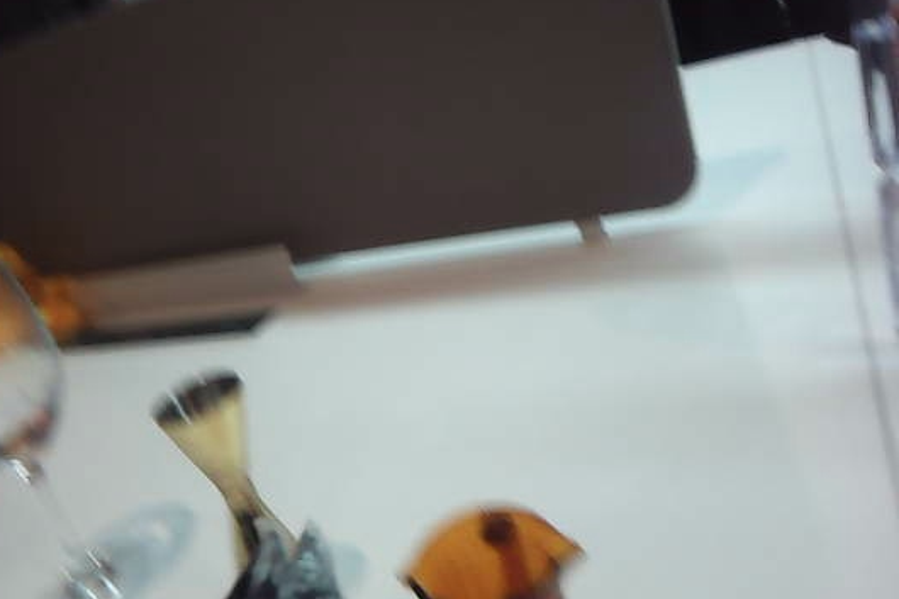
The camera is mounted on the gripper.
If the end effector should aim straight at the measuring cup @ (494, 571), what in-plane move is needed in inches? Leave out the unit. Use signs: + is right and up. 2.3, -7.6
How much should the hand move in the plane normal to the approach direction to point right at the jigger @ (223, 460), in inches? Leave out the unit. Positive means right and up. -2.5, -7.7
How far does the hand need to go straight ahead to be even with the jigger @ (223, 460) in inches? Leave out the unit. 7.6
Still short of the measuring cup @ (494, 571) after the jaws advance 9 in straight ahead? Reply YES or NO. NO.
